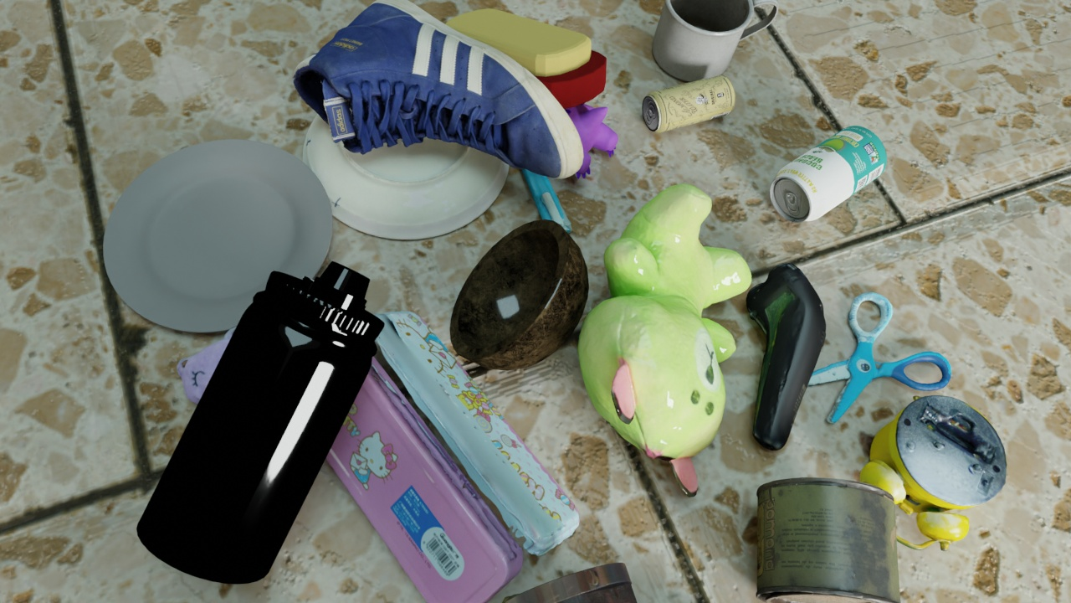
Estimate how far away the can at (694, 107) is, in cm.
72.0
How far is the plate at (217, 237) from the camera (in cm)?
62.2
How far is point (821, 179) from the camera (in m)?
0.660
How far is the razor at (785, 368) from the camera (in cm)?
61.1
